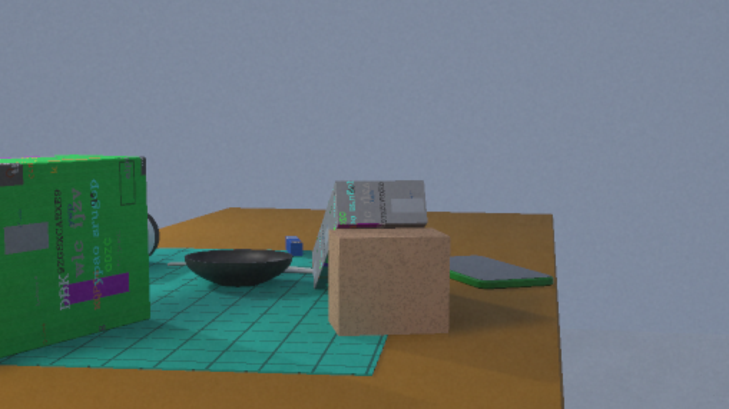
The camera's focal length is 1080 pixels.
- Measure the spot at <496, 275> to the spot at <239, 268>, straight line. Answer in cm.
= 23
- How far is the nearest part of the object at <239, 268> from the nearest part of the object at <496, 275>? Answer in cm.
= 15
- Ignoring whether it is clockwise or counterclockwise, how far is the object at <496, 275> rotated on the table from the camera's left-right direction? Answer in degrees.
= 70
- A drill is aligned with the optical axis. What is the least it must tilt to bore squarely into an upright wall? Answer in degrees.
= 5
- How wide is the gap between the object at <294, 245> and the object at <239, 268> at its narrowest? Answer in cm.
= 14
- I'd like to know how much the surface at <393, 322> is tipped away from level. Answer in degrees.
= 90
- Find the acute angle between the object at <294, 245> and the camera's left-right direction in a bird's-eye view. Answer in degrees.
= 81
